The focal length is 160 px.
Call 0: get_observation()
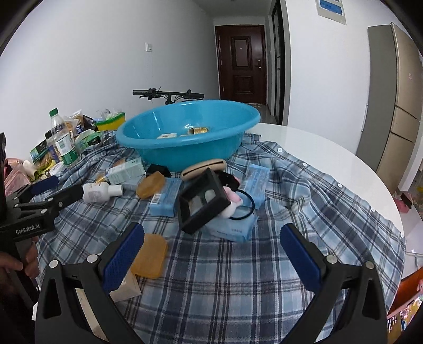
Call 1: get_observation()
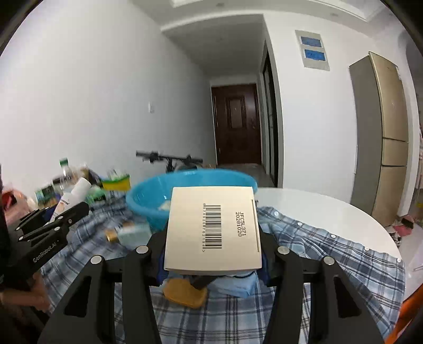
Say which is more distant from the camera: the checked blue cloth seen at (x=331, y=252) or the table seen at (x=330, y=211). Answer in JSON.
{"answer": "table"}

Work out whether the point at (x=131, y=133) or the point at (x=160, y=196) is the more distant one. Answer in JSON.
{"answer": "point at (x=131, y=133)"}

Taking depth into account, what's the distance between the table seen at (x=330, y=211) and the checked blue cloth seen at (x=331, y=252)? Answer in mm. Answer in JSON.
{"answer_mm": 210}

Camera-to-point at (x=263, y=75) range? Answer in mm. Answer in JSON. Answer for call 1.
{"answer_mm": 2783}

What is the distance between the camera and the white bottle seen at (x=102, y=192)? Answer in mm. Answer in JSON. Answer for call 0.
{"answer_mm": 264}

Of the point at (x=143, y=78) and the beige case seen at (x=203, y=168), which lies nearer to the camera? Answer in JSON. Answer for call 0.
{"answer": "beige case seen at (x=203, y=168)"}

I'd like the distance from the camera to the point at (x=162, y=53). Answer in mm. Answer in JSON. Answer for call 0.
{"answer_mm": 1291}

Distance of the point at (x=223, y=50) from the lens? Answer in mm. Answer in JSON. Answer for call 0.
{"answer_mm": 3155}

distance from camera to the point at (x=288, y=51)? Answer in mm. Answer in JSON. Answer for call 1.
{"answer_mm": 1168}

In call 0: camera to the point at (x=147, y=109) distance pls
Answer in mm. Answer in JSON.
{"answer_mm": 1306}

